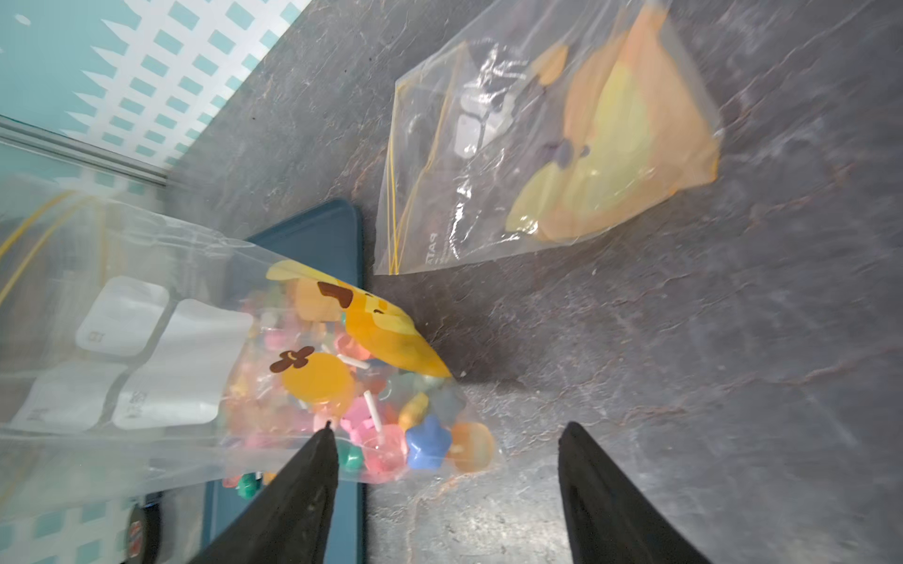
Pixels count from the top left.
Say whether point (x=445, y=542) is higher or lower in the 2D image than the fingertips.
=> lower
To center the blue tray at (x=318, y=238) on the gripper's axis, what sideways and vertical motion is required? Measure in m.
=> left by 0.140 m; down by 0.034 m
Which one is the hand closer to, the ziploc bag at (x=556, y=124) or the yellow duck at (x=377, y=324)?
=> the yellow duck
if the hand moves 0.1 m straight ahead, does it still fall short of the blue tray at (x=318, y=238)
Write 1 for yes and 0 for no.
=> 1
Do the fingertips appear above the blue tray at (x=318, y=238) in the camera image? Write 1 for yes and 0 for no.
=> 0
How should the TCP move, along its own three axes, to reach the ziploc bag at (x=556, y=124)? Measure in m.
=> right by 0.075 m; up by 0.076 m; forward by 0.174 m
